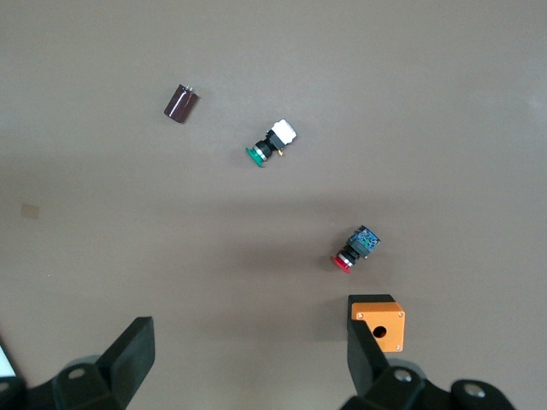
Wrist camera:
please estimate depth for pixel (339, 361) 60.4 centimetres, roughly.
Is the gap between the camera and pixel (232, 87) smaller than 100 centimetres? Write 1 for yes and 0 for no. 1
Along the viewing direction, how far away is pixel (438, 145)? Somewhere near 53.4 centimetres.
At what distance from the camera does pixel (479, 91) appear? Looks like 51.9 centimetres.
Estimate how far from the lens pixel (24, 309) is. The depth is 58.8 centimetres.
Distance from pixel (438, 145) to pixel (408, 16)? About 20.4 centimetres, straight-line.
